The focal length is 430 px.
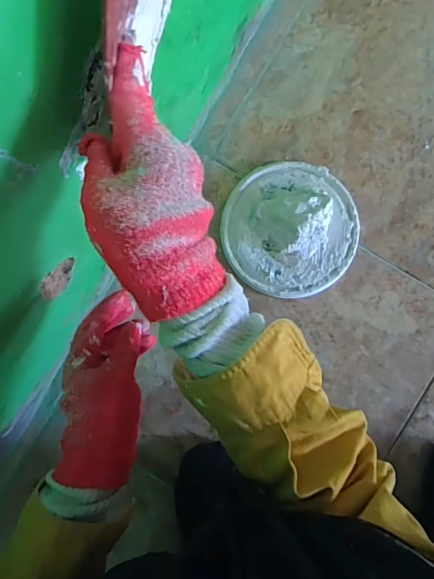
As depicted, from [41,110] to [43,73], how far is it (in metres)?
0.024

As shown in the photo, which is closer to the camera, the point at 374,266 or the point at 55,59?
the point at 55,59

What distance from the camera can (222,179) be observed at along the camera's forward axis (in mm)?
584

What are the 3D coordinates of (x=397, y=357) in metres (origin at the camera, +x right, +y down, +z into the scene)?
(0.234, 0.087, 0.553)

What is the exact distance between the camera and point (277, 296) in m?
0.559

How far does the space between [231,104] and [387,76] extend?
21.2cm

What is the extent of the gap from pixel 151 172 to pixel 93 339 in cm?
18.2

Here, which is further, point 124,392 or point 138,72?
point 124,392

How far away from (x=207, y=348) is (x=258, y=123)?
410 millimetres

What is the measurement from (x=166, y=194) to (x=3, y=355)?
26.5 cm

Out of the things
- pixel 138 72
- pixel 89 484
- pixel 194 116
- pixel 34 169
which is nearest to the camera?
pixel 138 72

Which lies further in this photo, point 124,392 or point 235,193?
point 235,193

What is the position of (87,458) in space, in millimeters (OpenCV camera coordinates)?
(-100, 130, 331)

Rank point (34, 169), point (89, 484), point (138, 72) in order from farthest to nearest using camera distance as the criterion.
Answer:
point (89, 484) → point (34, 169) → point (138, 72)

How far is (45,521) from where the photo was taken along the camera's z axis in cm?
32.6

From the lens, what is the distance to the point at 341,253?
1.822ft

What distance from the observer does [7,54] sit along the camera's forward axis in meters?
0.225

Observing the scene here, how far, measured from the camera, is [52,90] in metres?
0.271

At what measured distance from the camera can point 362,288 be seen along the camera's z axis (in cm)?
56.5

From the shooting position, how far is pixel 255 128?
1.914ft

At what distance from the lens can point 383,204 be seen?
567mm

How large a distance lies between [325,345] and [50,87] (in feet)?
1.423

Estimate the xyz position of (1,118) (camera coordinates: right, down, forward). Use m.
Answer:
(-0.123, -0.097, 0.244)
